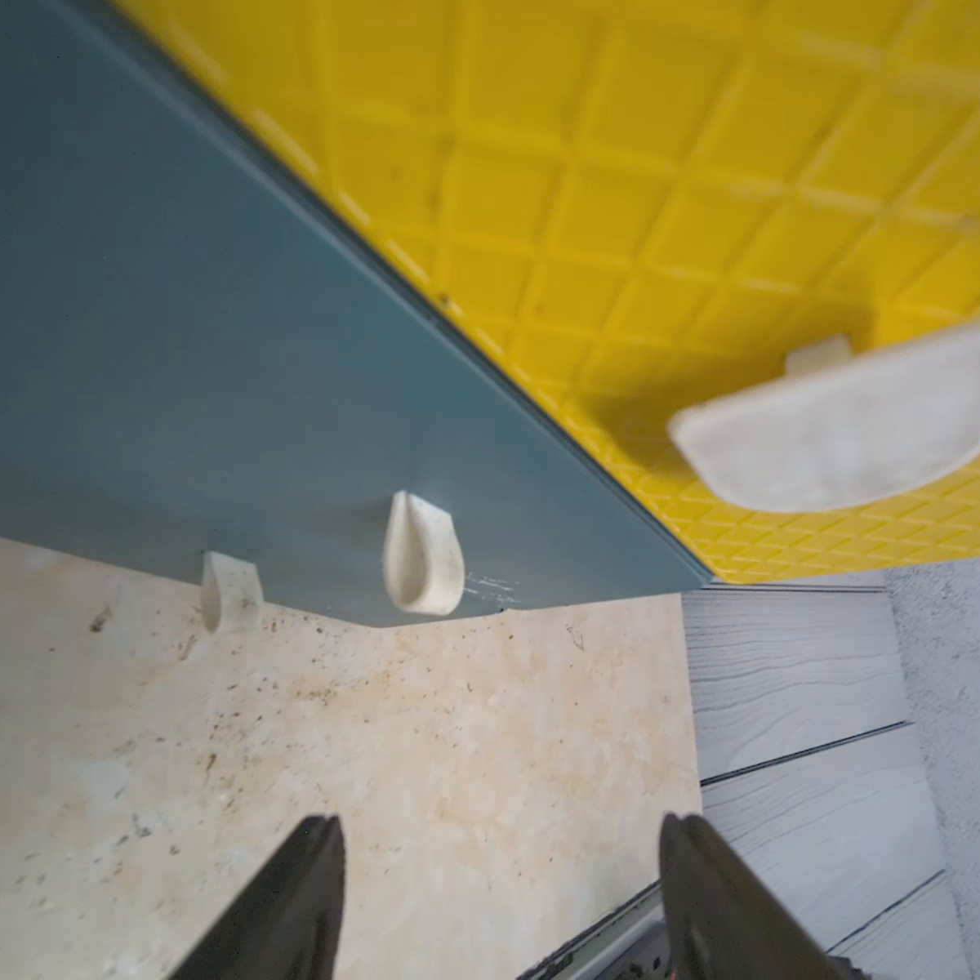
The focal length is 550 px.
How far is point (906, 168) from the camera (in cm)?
4.8
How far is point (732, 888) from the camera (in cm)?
7.1
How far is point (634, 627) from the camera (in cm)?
53.1
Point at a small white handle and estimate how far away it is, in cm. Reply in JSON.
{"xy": [422, 556], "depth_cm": 11.0}
